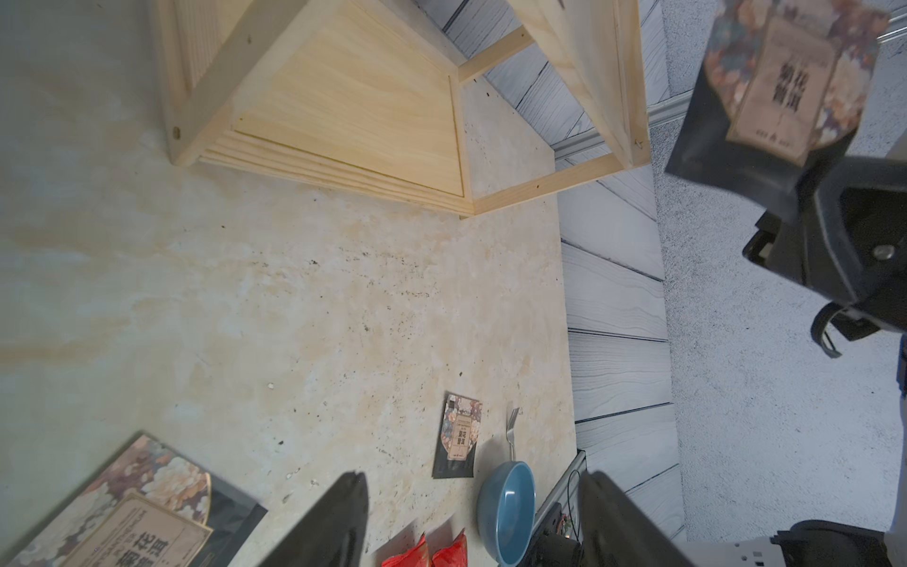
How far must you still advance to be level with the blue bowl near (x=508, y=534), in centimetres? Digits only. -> 19.1
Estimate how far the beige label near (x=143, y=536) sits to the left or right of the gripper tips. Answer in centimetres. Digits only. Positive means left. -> 17.2
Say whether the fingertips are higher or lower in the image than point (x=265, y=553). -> Higher.
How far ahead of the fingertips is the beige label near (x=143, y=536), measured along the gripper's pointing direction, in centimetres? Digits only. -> 3.6
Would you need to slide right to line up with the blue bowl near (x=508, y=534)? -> Yes.
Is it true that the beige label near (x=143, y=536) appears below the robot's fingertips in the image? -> Yes.
